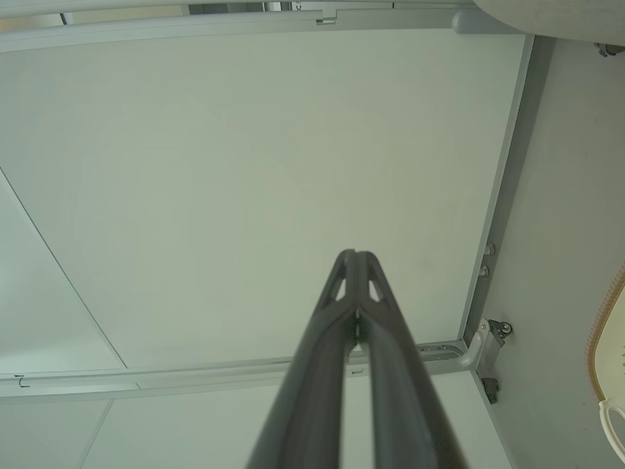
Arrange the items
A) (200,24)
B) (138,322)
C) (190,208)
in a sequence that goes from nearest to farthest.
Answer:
(200,24) < (190,208) < (138,322)

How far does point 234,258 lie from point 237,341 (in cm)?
33.8

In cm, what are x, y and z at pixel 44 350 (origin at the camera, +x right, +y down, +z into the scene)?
(-89.0, 38.8, 112.8)

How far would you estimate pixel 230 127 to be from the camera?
0.72 meters

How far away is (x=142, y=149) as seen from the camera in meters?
0.76

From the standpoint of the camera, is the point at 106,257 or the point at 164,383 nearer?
the point at 106,257

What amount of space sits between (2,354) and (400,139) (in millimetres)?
1459

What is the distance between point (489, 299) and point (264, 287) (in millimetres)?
721

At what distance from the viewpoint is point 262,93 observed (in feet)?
2.25

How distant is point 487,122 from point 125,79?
78.4cm

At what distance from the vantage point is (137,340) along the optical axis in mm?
1095

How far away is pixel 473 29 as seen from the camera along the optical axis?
1.944ft

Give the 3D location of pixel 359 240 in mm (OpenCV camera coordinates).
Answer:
(129, 17, 874)

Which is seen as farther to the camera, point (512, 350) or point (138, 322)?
point (138, 322)

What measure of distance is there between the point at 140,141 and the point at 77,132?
0.13 metres

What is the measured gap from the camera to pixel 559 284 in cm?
65.9

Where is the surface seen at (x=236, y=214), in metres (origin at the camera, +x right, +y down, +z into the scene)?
(-0.191, -0.051, 0.839)

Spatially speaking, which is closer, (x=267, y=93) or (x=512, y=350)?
(x=267, y=93)

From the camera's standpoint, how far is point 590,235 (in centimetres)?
56.2

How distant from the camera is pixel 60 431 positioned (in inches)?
40.39

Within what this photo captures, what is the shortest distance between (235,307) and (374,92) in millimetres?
729

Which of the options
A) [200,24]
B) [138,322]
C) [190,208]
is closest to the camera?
[200,24]

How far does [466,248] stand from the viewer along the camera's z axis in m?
0.88
